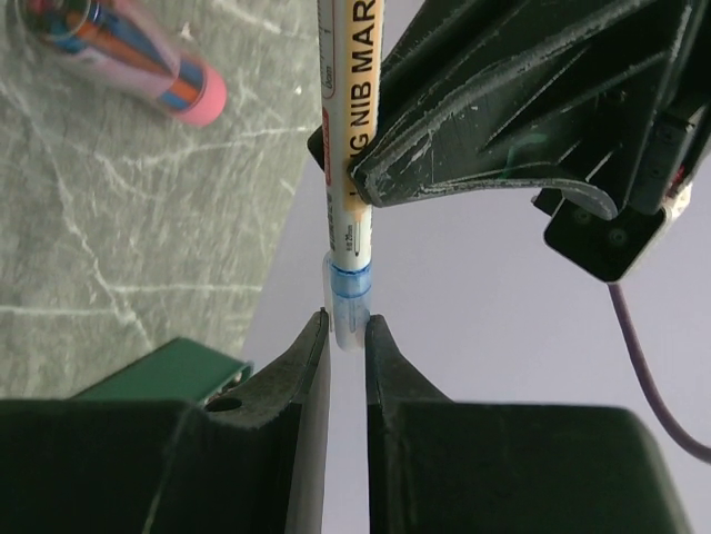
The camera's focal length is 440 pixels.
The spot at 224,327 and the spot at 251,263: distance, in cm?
9.4
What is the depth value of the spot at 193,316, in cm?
48.4
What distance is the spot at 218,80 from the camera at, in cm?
29.0
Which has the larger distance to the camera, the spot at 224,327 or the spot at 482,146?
spot at 224,327
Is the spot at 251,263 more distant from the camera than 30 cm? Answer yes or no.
Yes.
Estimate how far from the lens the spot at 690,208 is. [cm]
48.6
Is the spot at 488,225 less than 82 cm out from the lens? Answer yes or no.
Yes.
